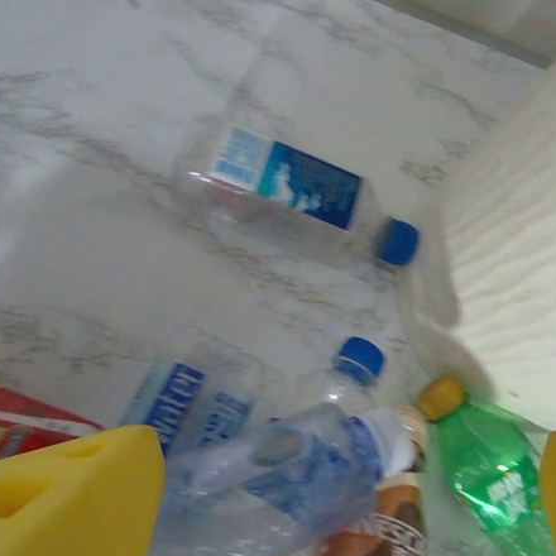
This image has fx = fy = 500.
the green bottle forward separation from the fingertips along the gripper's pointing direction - 6.0in.
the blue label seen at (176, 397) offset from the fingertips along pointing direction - 4.5in.
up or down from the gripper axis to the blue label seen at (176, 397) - Down.
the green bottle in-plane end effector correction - Right: 3.3in, down: 6.4in.
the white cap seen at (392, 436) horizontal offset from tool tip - Right: 0.7in.
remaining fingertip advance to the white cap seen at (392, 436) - 4.0in.
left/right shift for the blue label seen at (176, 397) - Left: 3.4in.
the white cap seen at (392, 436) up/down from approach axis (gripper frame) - Down: 3.8in.
